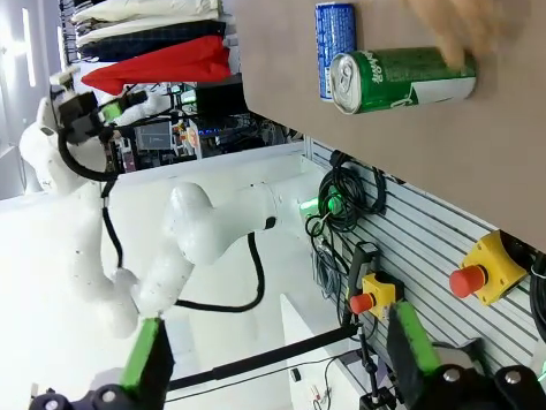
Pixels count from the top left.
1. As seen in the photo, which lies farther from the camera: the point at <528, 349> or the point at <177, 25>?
The point at <177, 25>.
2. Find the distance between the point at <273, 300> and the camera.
2242 mm.
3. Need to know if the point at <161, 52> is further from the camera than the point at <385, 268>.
Yes.
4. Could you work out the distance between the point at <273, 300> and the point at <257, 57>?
1577 mm.
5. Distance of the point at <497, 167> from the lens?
346 mm.
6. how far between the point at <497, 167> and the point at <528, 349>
317 mm.
